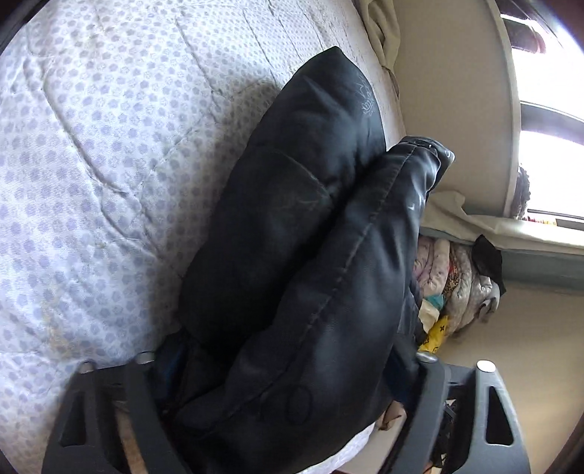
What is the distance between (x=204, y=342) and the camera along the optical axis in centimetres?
8.4

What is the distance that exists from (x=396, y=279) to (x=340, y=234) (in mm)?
28

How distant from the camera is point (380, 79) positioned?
1.529 ft

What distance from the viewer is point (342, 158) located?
9.1cm

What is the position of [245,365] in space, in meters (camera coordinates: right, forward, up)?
(-0.015, 0.066, -0.042)

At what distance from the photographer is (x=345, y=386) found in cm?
6.3

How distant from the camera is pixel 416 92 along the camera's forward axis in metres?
0.644

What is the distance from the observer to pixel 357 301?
0.230ft

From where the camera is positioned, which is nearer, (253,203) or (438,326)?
(253,203)

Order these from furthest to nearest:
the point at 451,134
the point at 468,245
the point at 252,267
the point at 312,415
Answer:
the point at 468,245 → the point at 451,134 → the point at 252,267 → the point at 312,415

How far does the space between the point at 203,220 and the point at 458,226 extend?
106.7 centimetres

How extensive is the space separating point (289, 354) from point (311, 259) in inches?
1.35

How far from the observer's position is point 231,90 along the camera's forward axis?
108mm

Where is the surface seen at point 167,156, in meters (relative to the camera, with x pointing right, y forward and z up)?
(-0.051, 0.080, 0.034)

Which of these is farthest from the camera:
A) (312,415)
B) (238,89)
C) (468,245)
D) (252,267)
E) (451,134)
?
(468,245)

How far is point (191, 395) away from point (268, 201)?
0.277 ft

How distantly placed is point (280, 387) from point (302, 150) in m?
0.085

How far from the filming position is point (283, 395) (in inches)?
2.29

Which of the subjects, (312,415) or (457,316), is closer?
(312,415)

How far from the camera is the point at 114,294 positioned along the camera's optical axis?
0.063 meters

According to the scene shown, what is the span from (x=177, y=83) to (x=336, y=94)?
75mm

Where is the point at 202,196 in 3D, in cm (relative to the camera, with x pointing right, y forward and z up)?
(-4.0, 9.7, 1.9)

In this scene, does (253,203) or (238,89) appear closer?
(253,203)
